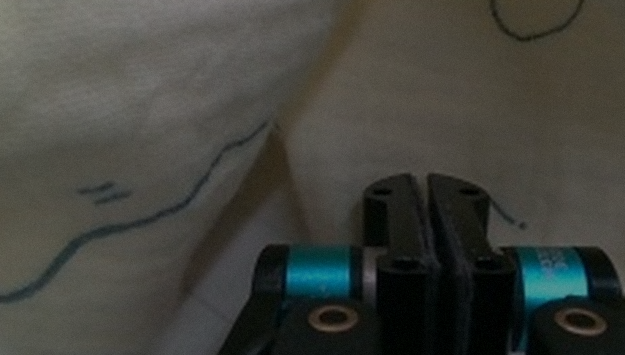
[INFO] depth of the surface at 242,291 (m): 0.113
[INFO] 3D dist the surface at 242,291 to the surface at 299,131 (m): 0.033
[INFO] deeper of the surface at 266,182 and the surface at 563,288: surface at 266,182
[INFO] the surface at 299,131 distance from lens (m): 0.118
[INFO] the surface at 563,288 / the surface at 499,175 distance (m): 0.038
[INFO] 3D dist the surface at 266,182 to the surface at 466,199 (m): 0.037
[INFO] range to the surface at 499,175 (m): 0.111
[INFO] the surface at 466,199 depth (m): 0.095
